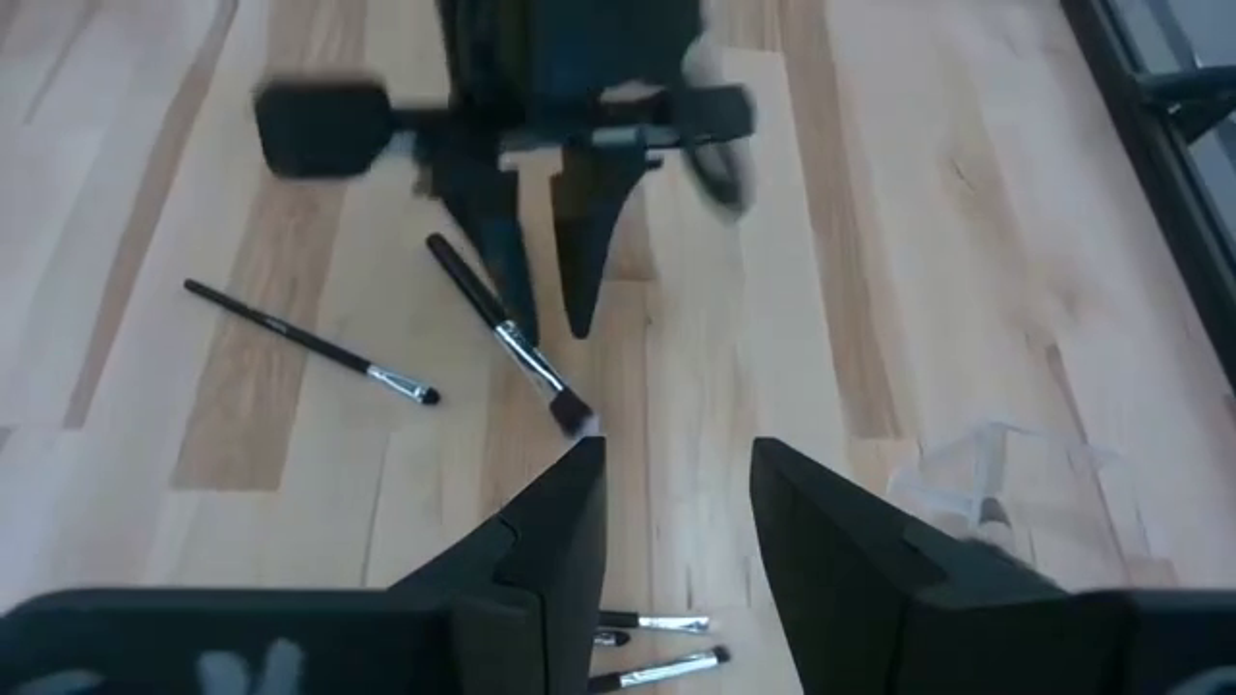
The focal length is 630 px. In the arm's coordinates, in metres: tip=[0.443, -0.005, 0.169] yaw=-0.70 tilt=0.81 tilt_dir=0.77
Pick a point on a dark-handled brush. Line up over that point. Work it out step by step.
Dark-handled brush: pixel (393, 379)
Where the gripper would land: (597, 574)
Offset right in the picture ≈ -0.100 m
Offset up in the picture ≈ 0.086 m
Picture right, in the arm's axes = (cos(yaw), sin(yaw)) = (cos(-0.70), sin(-0.70)) = (0.765, -0.644)
Picture up, in the arm's axes = (-sin(yaw), cos(yaw)) = (0.644, 0.765)
Move = offset right * picture right + offset up * picture up = -0.100 * (0.765, -0.644) + 0.086 * (0.644, 0.765) = (-0.021, 0.130) m
Target = tip + move = (0.443, -0.005) + (-0.021, 0.130) = (0.422, 0.125) m
Length of the move = sqrt((-0.021)^2 + 0.130^2) = 0.132 m
Already lined up (within 0.02 m)? 0.132 >= 0.02, so no
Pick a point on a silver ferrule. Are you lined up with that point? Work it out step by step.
Silver ferrule: pixel (555, 385)
Where the gripper would land: (597, 574)
Offset right in the picture ≈ -0.023 m
Offset up in the picture ≈ 0.086 m
Picture right, in the arm's axes = (cos(yaw), sin(yaw)) = (cos(-0.70), sin(-0.70)) = (0.765, -0.644)
Picture up, in the arm's axes = (-sin(yaw), cos(yaw)) = (0.644, 0.765)
Move = offset right * picture right + offset up * picture up = -0.023 * (0.765, -0.644) + 0.086 * (0.644, 0.765) = (0.038, 0.081) m
Target = tip + move = (0.443, -0.005) + (0.038, 0.081) = (0.481, 0.076) m
Length of the move = sqrt(0.038^2 + 0.081^2) = 0.089 m
Lined up (within 0.02 m)? 0.089 >= 0.02, so no
